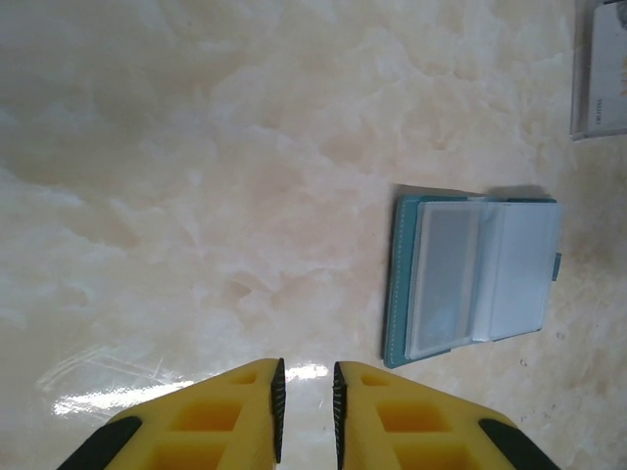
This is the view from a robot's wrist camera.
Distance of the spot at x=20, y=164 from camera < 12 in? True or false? true
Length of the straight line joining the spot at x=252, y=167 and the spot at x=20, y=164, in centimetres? around 8.8 cm
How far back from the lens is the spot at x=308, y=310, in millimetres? around 204 mm
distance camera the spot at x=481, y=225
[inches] around 9.8 in
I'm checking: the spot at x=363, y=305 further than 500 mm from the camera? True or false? false
